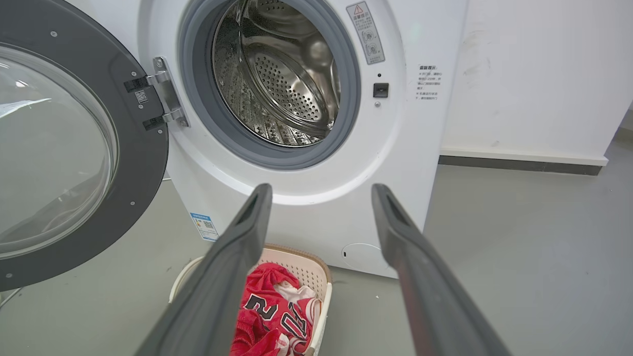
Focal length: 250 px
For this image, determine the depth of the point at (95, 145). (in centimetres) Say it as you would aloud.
Forty-two centimetres
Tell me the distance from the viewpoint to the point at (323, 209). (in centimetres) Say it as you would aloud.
Fifty-four centimetres
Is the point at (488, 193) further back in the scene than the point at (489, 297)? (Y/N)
Y
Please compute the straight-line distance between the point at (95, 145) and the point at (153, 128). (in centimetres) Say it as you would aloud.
Ten centimetres
